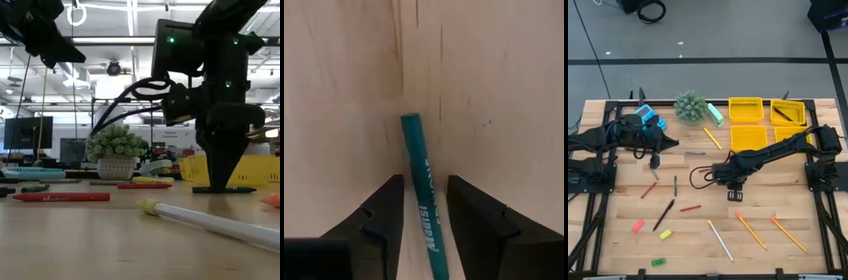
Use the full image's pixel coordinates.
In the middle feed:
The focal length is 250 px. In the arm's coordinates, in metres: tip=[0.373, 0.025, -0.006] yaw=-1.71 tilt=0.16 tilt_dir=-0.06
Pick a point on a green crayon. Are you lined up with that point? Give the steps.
Green crayon: at (424, 194)
Spot straight below the gripper: (429, 184)
Gap right in the image ~ -0.002 m
Gap up in the image ~ -0.001 m
Image right, in the arm's axes = (cos(yaw), sin(yaw)) = (cos(-1.71), sin(-1.71)) = (-0.139, -0.990)
Image up, in the arm's axes = (-sin(yaw), cos(yaw)) = (0.990, -0.139)
Move = gap right * image right + gap up * image up = -0.002 * (-0.139, -0.990) + (-0.001) * (0.990, -0.139) = (-0.001, 0.002) m
New position = tip + move = (0.373, 0.025) + (-0.001, 0.002) = (0.372, 0.027) m
Distance to move = sqrt((-0.001)**2 + 0.002**2) = 0.002 m
Lined up (within 0.02 m)? 0.002 < 0.02, so yes
